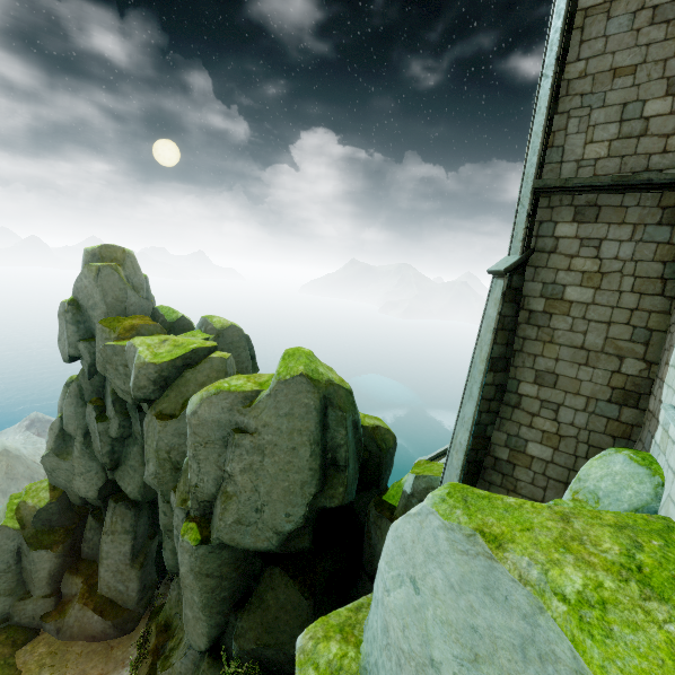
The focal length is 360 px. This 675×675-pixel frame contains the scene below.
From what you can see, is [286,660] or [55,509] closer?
[286,660]

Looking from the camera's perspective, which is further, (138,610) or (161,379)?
(138,610)

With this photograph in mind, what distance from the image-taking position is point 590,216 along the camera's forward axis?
8.21 metres

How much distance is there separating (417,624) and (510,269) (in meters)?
7.47

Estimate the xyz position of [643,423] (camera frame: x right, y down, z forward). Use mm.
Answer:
(6638, 1875, 7962)

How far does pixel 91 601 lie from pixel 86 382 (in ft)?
37.8

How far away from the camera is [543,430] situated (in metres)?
9.01

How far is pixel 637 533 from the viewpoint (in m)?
4.68

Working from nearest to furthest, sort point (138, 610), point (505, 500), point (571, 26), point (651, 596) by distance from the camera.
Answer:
point (651, 596) < point (505, 500) < point (571, 26) < point (138, 610)

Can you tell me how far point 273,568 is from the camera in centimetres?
1059

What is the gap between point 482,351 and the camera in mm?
9434

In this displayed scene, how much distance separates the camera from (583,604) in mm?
3734

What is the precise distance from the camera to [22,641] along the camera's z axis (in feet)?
59.3

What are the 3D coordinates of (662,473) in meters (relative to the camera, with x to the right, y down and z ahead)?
(5.29, 2.22, 6.00)

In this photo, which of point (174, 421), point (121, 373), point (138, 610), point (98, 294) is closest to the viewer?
point (174, 421)

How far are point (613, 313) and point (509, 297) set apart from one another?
83.6 inches

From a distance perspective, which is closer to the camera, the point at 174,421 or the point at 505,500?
the point at 505,500

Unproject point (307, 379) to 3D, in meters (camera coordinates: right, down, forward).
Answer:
(-0.85, 1.19, 10.10)

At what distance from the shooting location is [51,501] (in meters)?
20.1

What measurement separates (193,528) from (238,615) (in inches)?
118

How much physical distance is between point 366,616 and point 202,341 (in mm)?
11673

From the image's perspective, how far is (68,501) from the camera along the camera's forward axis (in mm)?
20854

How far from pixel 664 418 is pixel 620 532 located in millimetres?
3216
